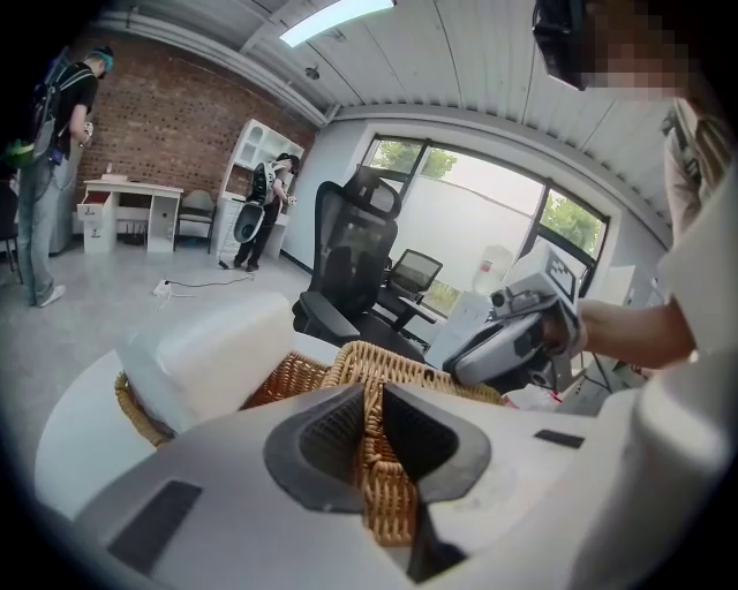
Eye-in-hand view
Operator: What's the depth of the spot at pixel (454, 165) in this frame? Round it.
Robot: 6 ft
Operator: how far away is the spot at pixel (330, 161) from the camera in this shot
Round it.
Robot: 8 ft
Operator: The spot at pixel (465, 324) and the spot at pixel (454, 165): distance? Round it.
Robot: 7 ft
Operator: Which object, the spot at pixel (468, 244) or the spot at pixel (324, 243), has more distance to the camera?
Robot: the spot at pixel (468, 244)
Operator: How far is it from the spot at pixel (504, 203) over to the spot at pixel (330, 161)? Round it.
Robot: 9 ft
